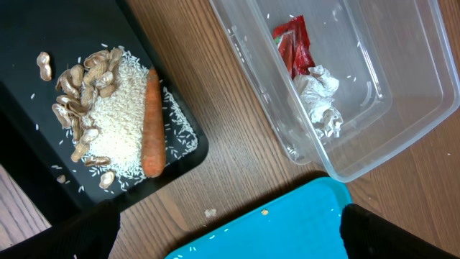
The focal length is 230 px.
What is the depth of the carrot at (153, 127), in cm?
26.6
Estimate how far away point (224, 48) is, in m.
0.299
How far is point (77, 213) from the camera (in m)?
0.275
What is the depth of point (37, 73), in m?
0.254
